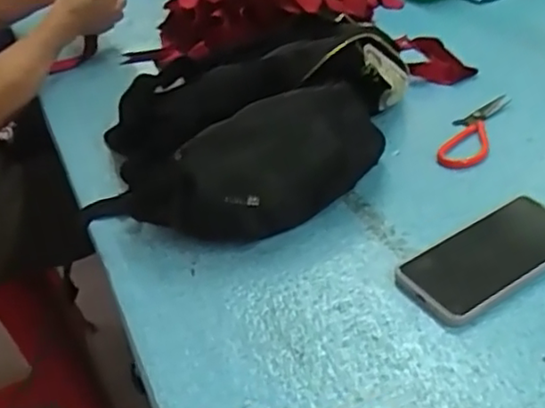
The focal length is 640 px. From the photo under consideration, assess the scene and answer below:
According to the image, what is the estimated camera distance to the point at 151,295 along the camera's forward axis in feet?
1.825

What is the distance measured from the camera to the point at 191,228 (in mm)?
590

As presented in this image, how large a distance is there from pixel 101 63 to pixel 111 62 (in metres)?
0.018

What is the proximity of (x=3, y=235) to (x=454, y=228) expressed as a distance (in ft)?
2.204

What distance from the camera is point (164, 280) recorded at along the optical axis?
0.569 m

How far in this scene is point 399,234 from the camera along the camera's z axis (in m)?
0.589

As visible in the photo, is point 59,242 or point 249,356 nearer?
point 249,356

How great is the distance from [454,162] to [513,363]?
0.846 ft

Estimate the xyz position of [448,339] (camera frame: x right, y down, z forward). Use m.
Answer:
(0.136, 0.104, 0.491)

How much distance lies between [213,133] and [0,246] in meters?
0.507

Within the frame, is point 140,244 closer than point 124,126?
Yes

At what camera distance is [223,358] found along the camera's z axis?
498 mm

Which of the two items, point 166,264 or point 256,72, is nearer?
point 166,264

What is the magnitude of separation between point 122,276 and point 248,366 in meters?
0.153

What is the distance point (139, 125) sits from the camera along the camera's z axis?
724mm

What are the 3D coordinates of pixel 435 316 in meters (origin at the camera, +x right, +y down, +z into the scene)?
(0.130, 0.090, 0.508)

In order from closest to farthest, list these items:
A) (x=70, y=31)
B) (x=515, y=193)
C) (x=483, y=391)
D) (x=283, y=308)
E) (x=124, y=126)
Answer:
1. (x=483, y=391)
2. (x=283, y=308)
3. (x=515, y=193)
4. (x=124, y=126)
5. (x=70, y=31)

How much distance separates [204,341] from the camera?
510 mm

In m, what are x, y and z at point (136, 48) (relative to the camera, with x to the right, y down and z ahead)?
(-0.206, -0.237, 0.973)

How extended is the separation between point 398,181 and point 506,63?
0.296m

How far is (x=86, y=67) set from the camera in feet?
3.136

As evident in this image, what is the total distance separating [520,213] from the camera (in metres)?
0.581

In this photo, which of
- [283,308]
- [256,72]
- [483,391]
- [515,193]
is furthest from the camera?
[256,72]
